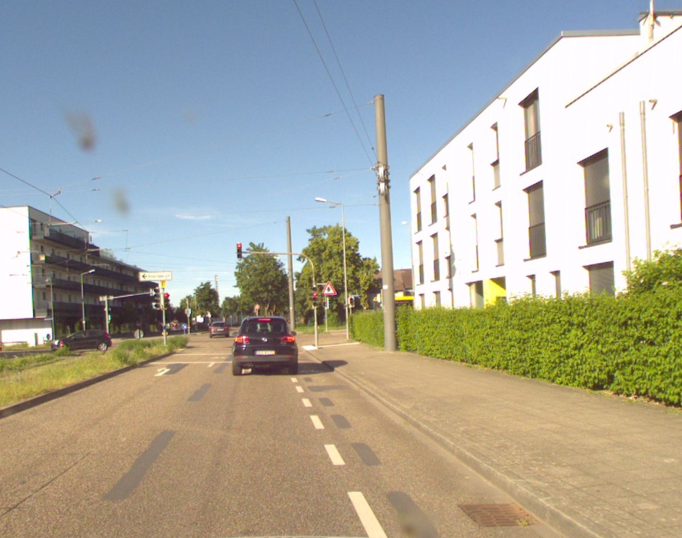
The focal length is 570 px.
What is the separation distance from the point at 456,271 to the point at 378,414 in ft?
59.4

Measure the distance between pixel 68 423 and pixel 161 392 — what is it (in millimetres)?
3734

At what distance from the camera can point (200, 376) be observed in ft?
50.2

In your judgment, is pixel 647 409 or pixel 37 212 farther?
pixel 37 212

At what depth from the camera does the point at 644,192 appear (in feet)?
46.6

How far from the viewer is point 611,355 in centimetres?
916

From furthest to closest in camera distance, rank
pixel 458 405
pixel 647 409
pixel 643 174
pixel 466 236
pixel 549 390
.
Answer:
pixel 466 236
pixel 643 174
pixel 549 390
pixel 458 405
pixel 647 409

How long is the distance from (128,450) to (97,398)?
194 inches

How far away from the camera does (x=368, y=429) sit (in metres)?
7.76

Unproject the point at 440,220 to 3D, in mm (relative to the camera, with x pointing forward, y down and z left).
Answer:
(28395, -2189, -4570)

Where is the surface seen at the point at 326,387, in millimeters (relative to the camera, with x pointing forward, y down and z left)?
(12379, 2598, 378)

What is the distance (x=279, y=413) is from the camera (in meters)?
9.01

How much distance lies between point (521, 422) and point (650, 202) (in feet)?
28.3

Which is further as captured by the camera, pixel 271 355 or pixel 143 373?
pixel 143 373

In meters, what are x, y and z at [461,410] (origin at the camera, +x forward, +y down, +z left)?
(8.42, 2.06, -1.71)

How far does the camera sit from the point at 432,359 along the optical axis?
17630mm

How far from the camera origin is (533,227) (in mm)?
19786

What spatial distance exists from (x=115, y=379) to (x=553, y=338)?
419 inches

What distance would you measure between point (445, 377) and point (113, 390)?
7.31 metres

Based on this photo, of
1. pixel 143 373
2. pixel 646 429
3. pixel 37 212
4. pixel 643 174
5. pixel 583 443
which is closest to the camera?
pixel 583 443

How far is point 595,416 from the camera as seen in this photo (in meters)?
7.50

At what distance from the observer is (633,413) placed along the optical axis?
7665mm

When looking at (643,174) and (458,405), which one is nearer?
(458,405)
